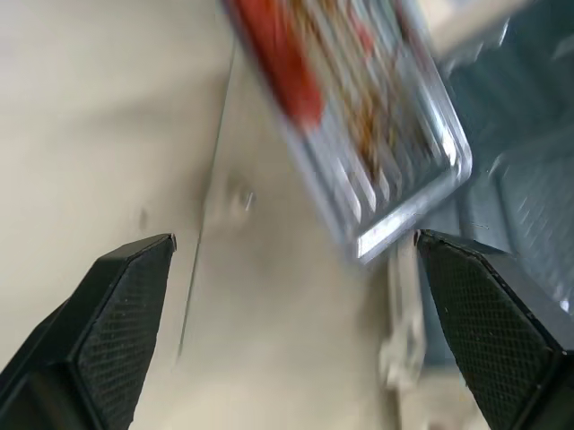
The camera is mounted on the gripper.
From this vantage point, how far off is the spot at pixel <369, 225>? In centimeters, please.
about 16.9 cm
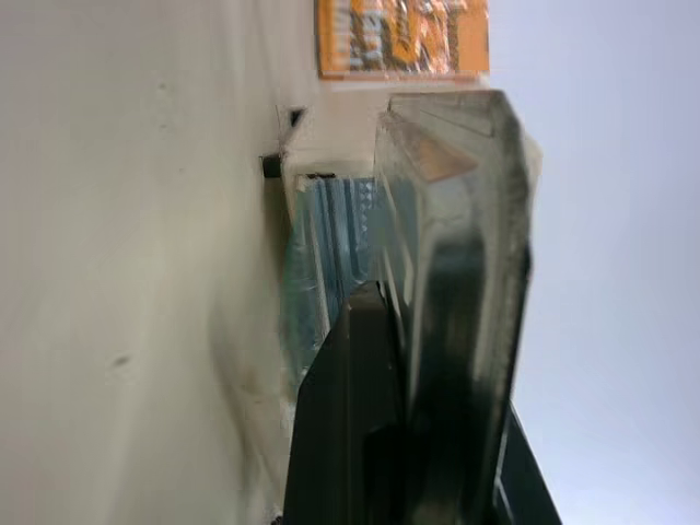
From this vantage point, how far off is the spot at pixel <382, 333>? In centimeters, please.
about 6.9 cm
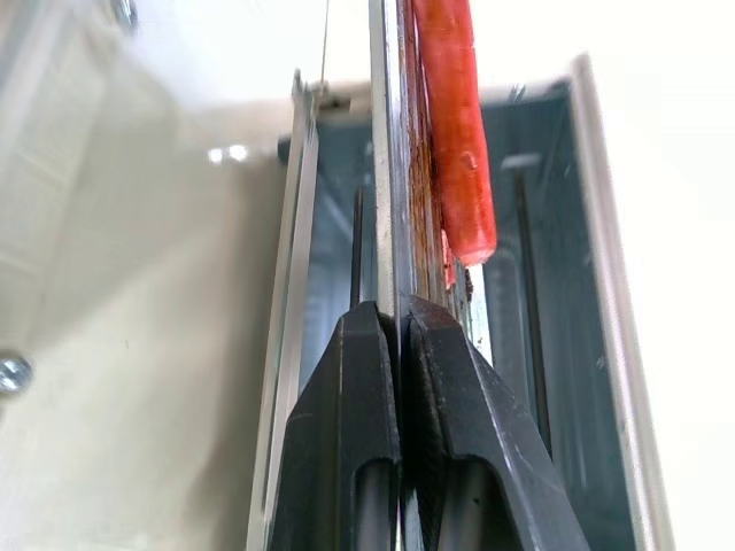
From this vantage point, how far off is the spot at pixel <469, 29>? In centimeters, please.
about 13.3 cm
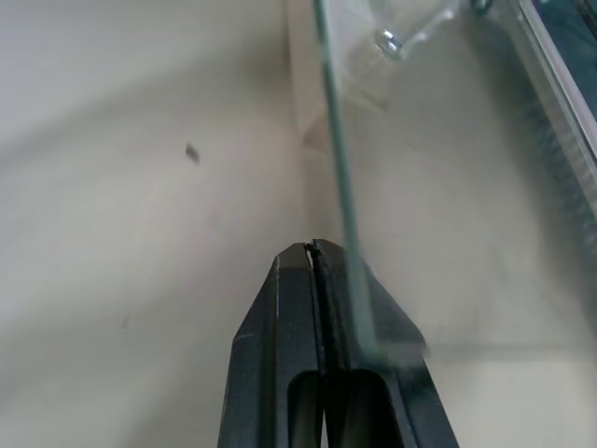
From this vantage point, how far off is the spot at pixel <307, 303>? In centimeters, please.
about 6.8 cm
